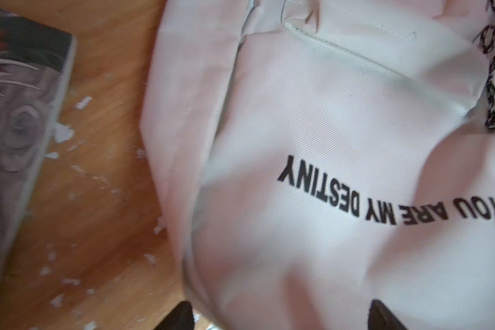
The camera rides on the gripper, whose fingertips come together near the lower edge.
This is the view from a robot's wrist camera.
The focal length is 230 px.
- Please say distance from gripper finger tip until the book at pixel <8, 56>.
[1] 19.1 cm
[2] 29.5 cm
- 1
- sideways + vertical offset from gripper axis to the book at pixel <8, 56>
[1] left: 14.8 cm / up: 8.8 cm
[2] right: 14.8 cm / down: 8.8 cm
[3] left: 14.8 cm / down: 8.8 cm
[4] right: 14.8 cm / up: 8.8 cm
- 1
